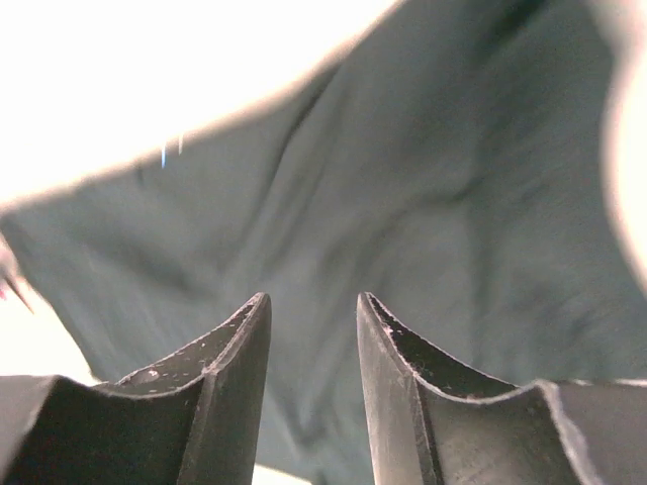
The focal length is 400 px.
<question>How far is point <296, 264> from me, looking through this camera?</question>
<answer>~27 centimeters.</answer>
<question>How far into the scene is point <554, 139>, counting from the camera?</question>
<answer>~16 centimeters.</answer>
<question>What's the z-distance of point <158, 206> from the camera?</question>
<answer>~32 centimeters.</answer>
